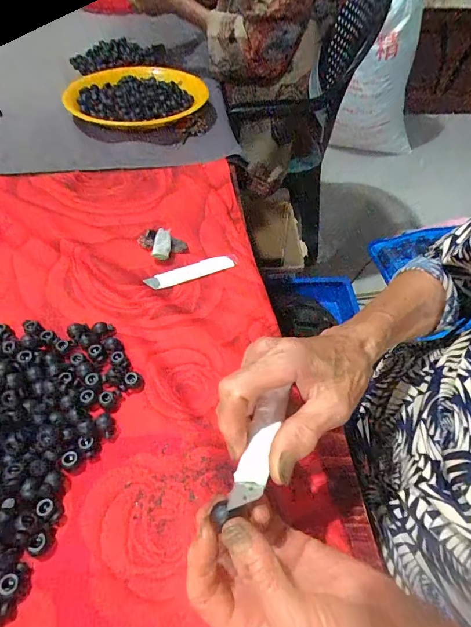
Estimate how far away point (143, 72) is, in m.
0.638
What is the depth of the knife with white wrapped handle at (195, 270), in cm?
42.2
